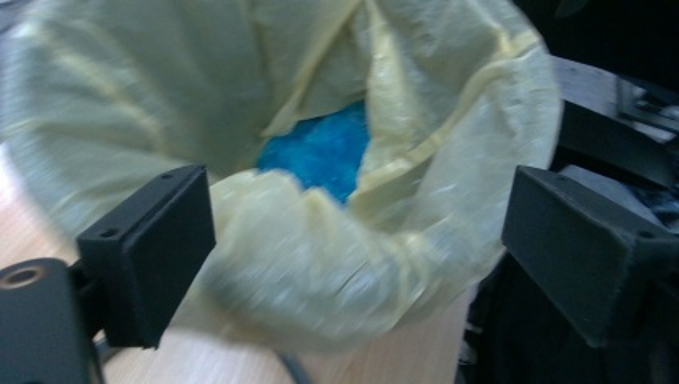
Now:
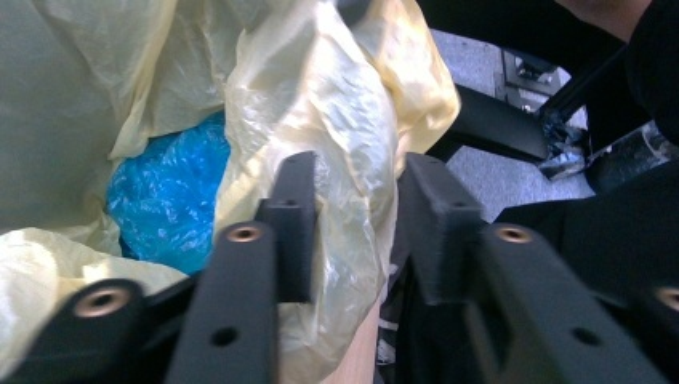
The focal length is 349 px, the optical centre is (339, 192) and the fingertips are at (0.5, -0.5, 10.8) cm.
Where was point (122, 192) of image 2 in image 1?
[270, 163]
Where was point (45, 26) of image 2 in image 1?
[249, 29]
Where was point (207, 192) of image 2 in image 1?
[340, 169]
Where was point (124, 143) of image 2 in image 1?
[278, 123]
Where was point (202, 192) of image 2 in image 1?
[336, 169]
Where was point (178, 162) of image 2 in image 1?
[319, 142]
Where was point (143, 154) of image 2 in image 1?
[290, 134]
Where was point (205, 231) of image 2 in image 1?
[336, 201]
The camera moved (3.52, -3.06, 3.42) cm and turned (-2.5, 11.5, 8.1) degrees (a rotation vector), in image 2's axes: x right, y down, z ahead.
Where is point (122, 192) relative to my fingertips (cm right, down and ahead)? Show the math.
In image 1: (270, 163)
Lens distortion: small
Without the rotation = (270, 163) rotated by (2.5, -11.5, -8.1) degrees = (188, 161)
Disparity in x = 188 - 122 = 66 px
Pixels from centre = 188 - 339 = -151 px
Depth = (focal length * move right - pixels from centre * move ahead) / disparity = (349 * 3.52 - (-151) * 3.42) / 66 = (1228.48 - (-516.42)) / 66 = 1744.9 / 66 = 26.4 cm
Right of the camera: about -16.5 cm
Down from the camera: about 0.1 cm
From the fingertips = (right, down, depth) - fingertips = (-16.5, 0.1, 26.4) - (0.5, -0.5, 10.8) = (-17.0, 0.6, 15.6) cm
Is that point where the fingertips would close? no
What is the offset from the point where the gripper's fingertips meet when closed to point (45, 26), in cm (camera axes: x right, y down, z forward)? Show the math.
In image 1: (249, 29)
Lens distortion: small
Without the rotation = (249, 29) rotated by (2.5, -11.5, -8.1) degrees = (140, 16)
Disparity in x = 140 - 45 = 95 px
Pixels from centre = 140 - 339 = -199 px
Depth = (focal length * move right - pixels from centre * move ahead) / disparity = (349 * 3.52 - (-199) * 3.42) / 95 = (1228.48 - (-680.58)) / 95 = 1909.06 / 95 = 20.1 cm
Right of the camera: about -17.1 cm
Down from the camera: about -9.7 cm
From the fingertips = (right, down, depth) - fingertips = (-17.1, -9.7, 20.1) - (0.5, -0.5, 10.8) = (-17.6, -9.2, 9.3) cm
Is that point where the fingertips would close? no
